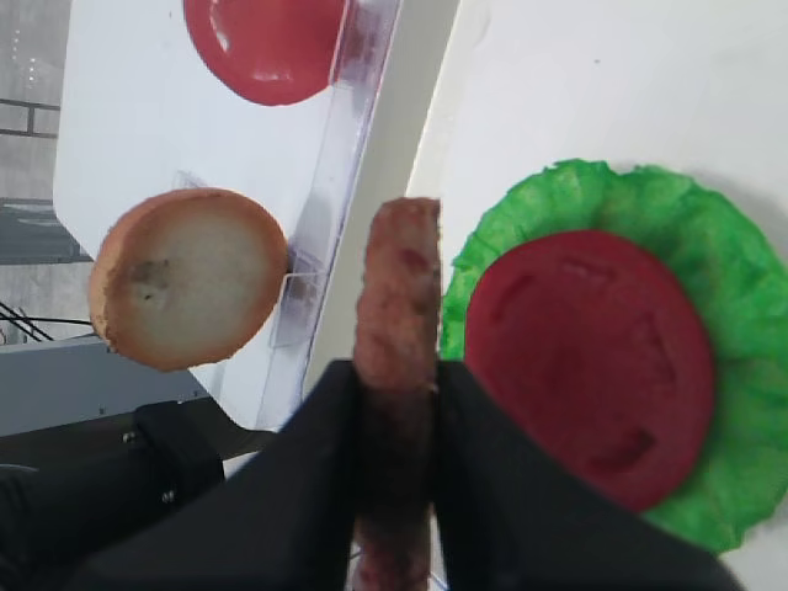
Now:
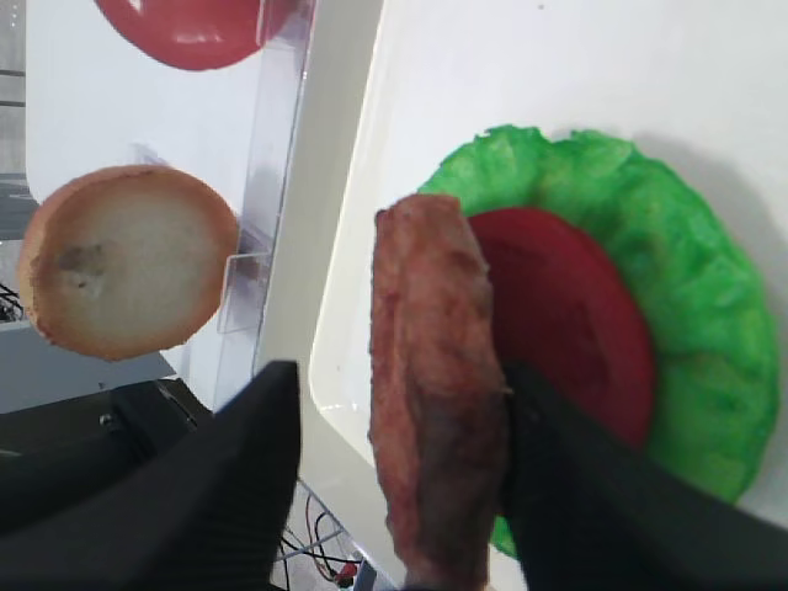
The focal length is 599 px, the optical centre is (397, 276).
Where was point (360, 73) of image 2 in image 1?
[420, 111]
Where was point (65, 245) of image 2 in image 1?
[138, 259]
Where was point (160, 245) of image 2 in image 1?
[219, 263]
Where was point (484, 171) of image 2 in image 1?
[551, 199]
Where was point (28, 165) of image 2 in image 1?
[57, 189]
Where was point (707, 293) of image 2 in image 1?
[760, 306]
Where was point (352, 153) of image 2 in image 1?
[408, 183]
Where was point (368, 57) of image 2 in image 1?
[429, 98]
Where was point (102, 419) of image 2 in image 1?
[126, 436]
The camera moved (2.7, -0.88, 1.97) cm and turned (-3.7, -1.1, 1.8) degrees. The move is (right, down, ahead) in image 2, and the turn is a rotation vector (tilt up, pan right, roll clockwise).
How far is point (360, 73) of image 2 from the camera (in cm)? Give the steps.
In image 1: (420, 111)
Lens distortion: small
With the camera's turn undone = (420, 111) rotated by (3.7, 1.1, -1.8) degrees = (426, 68)
Disparity in x = 426 - 360 = 66 px
Pixels from centre = 426 - 397 = 29 px
Depth = (focal length * move right - pixels from centre * move ahead) / disparity = (599 * 2.7 - 29 * 1.97) / 66 = (1617.3 - 57.13) / 66 = 1560.17 / 66 = 23.6 cm
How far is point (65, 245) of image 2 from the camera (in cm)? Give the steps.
In image 1: (138, 259)
Lens distortion: small
With the camera's turn undone = (138, 259) rotated by (3.7, 1.1, -1.8) degrees = (150, 228)
Disparity in x = 150 - 65 = 85 px
Pixels from centre = 150 - 397 = -247 px
Depth = (focal length * move right - pixels from centre * move ahead) / disparity = (599 * 2.7 - (-247) * 1.97) / 85 = (1617.3 - (-486.59)) / 85 = 2103.89 / 85 = 24.8 cm
